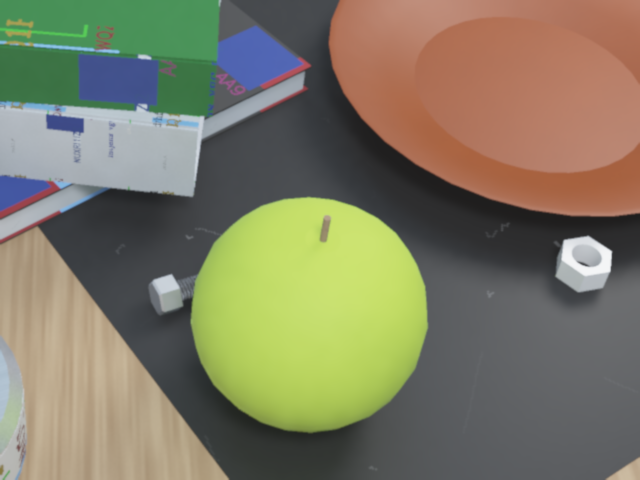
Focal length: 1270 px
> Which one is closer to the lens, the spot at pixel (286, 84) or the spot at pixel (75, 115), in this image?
the spot at pixel (75, 115)
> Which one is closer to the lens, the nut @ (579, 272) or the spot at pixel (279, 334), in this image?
the spot at pixel (279, 334)
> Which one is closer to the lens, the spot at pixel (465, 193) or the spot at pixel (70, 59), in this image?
the spot at pixel (70, 59)
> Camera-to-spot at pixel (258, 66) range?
about 55.4 centimeters
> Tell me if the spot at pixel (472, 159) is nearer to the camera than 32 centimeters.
no
